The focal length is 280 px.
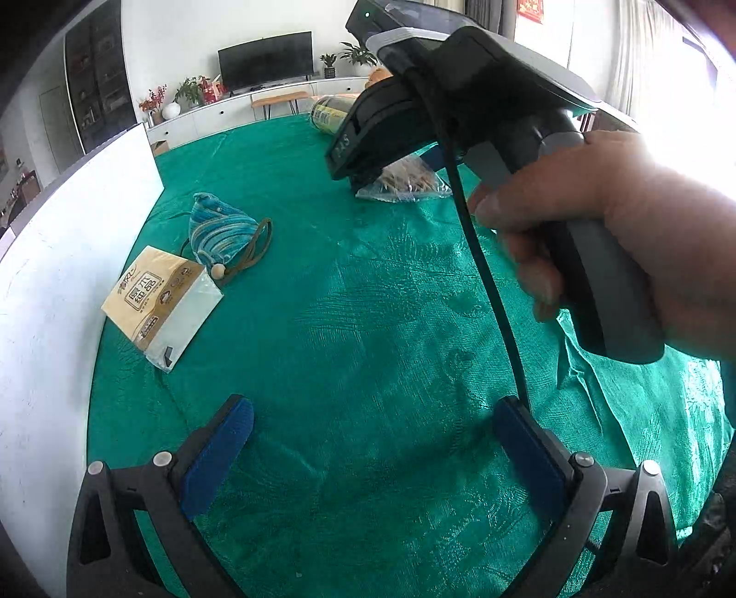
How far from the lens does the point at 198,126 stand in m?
1.919

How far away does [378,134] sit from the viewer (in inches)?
4.28

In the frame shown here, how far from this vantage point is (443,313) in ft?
0.485

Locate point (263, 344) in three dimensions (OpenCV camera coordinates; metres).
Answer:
(-0.055, 0.014, 0.136)

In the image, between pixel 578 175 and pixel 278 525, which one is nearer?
pixel 578 175

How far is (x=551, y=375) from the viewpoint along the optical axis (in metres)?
0.125

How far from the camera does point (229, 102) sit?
73.33 inches

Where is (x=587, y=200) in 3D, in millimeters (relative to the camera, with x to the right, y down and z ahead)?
(63, -34, 60)

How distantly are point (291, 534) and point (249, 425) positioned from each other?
0.049m

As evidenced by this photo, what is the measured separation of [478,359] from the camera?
13.1cm

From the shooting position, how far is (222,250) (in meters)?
0.158

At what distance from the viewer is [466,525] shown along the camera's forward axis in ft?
0.280

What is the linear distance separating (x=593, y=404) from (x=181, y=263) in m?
0.241

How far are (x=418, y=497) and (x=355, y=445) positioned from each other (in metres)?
0.034

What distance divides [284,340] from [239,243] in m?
0.078

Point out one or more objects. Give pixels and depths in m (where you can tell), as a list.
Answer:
- blue striped pouch [221, 229]: 0.156 m
- white board [60, 248]
- tissue pack [161, 301]: 0.120 m
- swab bag [405, 183]: 0.202 m

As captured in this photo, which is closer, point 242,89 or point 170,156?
point 170,156
